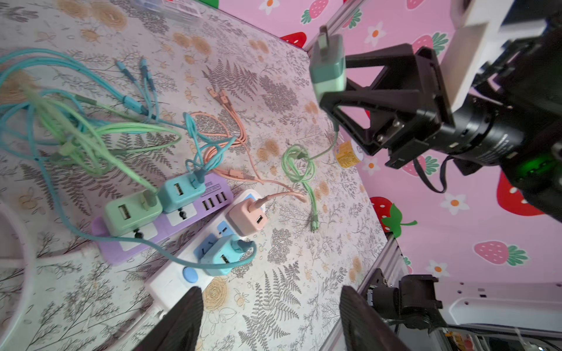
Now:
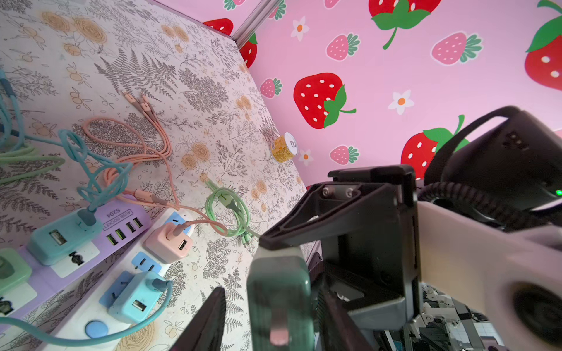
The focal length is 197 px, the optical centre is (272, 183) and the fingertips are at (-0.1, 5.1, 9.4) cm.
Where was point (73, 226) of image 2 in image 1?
[188, 183]
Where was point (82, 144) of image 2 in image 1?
[194, 126]
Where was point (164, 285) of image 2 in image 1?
[248, 245]
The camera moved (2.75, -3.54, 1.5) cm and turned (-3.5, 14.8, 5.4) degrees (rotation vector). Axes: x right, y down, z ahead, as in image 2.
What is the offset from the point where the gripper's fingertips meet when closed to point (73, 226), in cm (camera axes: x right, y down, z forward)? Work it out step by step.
Match in image 1: (188, 183)
Lens distortion: small
Without the rotation = (188, 183) rotated by (3.5, -14.8, -5.4) degrees = (119, 182)
Parallax in x = 119 - 73 = 46 px
Pixels from centre = 119 - 272 = -153 px
Depth = (focal length × move right - pixels from centre × move ahead) / parallax = (197 × 2.75 - (-153) × 1.5) / 46 = (541.75 - (-229.5)) / 46 = 771.25 / 46 = 16.8 cm
Right of the camera ≈ -17.0 cm
Down from the camera ≈ 3.3 cm
Offset = (right, down, depth) - fingertips = (-17.0, 3.3, 16.8) - (-0.1, 5.1, 9.4) = (-16.9, -1.8, 7.4) cm
Between the fingers? no
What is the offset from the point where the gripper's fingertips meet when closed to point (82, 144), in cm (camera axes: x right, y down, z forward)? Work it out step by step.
Match in image 1: (194, 126)
Lens distortion: small
Without the rotation = (194, 126) rotated by (3.5, -14.8, -5.4) degrees = (117, 114)
Parallax in x = 117 - 82 = 35 px
Pixels from centre = 117 - 272 = -155 px
Depth = (focal length × move right - pixels from centre × move ahead) / parallax = (197 × 2.75 - (-155) × 1.5) / 35 = (541.75 - (-232.5)) / 35 = 774.25 / 35 = 22.1 cm
Right of the camera ≈ -21.4 cm
Down from the camera ≈ -4.2 cm
Offset = (right, down, depth) - fingertips = (-21.4, -4.2, 22.1) - (-0.1, 5.1, 9.4) = (-21.3, -9.3, 12.7) cm
Between the fingers? no
